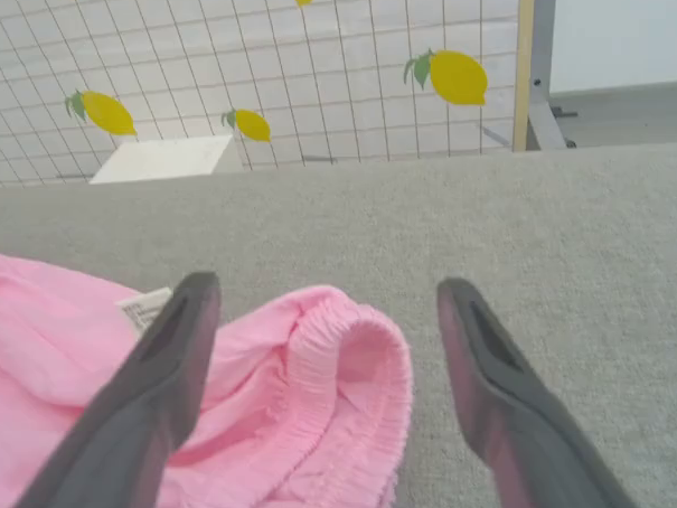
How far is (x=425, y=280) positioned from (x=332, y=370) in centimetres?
10.2

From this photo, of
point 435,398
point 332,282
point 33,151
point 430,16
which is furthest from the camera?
point 33,151

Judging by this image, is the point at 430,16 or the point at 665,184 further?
the point at 430,16

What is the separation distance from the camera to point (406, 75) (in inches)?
29.55

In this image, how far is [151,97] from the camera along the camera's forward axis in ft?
2.730

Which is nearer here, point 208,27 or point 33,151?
point 208,27

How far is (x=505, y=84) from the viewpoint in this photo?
73.6cm

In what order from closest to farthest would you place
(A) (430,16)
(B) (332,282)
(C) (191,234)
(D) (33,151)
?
(B) (332,282), (C) (191,234), (A) (430,16), (D) (33,151)

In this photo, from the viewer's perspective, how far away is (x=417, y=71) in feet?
2.440

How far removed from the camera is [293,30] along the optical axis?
2.406ft

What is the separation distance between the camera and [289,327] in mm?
165

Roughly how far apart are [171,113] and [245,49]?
17.0 cm

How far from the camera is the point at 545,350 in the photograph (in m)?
0.220

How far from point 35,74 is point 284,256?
2.525 feet

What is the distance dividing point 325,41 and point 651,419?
2.142 feet

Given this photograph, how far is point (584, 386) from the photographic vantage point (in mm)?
207

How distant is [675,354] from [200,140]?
2.532 ft

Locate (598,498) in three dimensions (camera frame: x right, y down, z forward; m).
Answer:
(0.030, 0.029, 0.067)

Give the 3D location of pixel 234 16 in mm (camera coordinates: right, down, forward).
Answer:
(-141, -321, 730)

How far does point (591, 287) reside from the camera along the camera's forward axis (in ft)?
0.787

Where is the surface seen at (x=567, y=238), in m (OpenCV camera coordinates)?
(0.106, -0.007, 0.264)

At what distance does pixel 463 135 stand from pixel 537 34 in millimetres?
199
